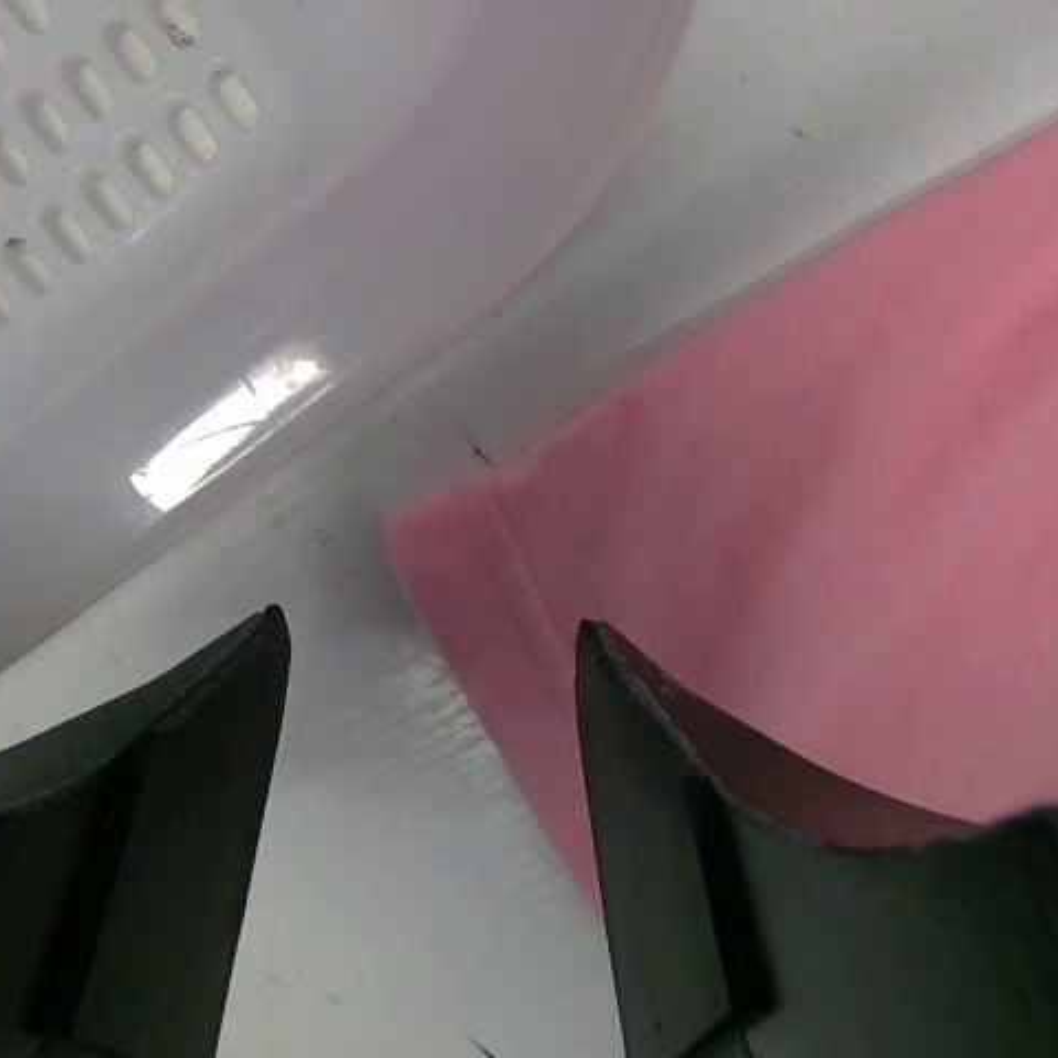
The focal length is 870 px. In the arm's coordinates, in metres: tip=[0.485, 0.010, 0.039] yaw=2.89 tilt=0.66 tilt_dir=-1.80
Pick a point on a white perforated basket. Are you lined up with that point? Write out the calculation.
White perforated basket: pixel (98, 252)
Going straight down, the gripper lands at: (437, 595)
Offset right in the picture ≈ -0.062 m
Offset up in the picture ≈ 0.066 m
Picture right, in the arm's axes = (cos(yaw), sin(yaw)) = (cos(2.89), sin(2.89)) = (-0.969, 0.249)
Picture up, in the arm's axes = (-sin(yaw), cos(yaw)) = (-0.249, -0.969)
Move = offset right · picture right + offset up · picture up = -0.062 · (-0.969, 0.249) + 0.066 · (-0.249, -0.969) = (0.044, -0.079) m
Target = tip + move = (0.485, 0.010) + (0.044, -0.079) = (0.529, -0.069) m
Distance to move = √(0.044² + (-0.079)²) = 0.090 m
Lined up (within 0.02 m)? 0.090 ≥ 0.02, so no
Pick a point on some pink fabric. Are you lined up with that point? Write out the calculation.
Pink fabric: pixel (876, 512)
Going straight down, the gripper lands at: (437, 595)
Offset right in the picture ≈ 0.086 m
Offset up in the picture ≈ 0.017 m
Picture right, in the arm's axes = (cos(yaw), sin(yaw)) = (cos(2.89), sin(2.89)) = (-0.969, 0.249)
Picture up, in the arm's axes = (-sin(yaw), cos(yaw)) = (-0.249, -0.969)
Move = offset right · picture right + offset up · picture up = 0.086 · (-0.969, 0.249) + 0.017 · (-0.249, -0.969) = (-0.088, 0.005) m
Target = tip + move = (0.485, 0.010) + (-0.088, 0.005) = (0.397, 0.015) m
Distance to move = √((-0.088)² + 0.005²) = 0.088 m
Lined up (within 0.02 m)? 0.088 ≥ 0.02, so no
